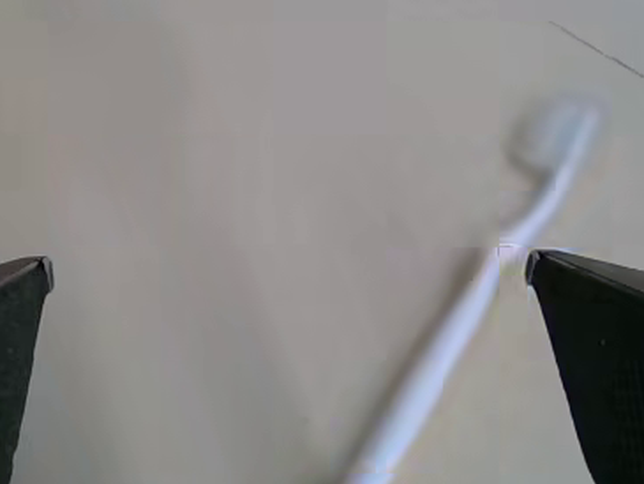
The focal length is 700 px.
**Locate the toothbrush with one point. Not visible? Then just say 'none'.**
x=450, y=345

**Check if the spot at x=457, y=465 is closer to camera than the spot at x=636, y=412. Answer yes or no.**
No

